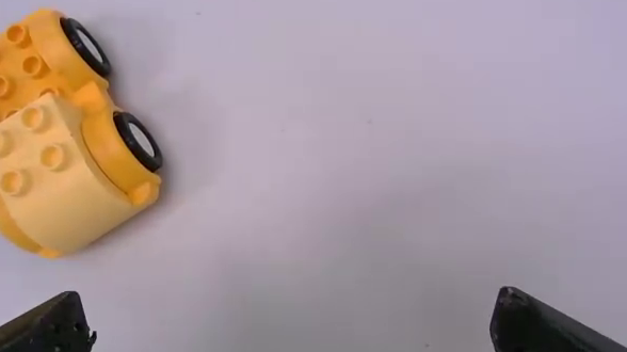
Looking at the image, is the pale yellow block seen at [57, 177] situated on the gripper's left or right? Left
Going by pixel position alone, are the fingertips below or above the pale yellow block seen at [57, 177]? Below
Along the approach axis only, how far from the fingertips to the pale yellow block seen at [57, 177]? About 54 millimetres
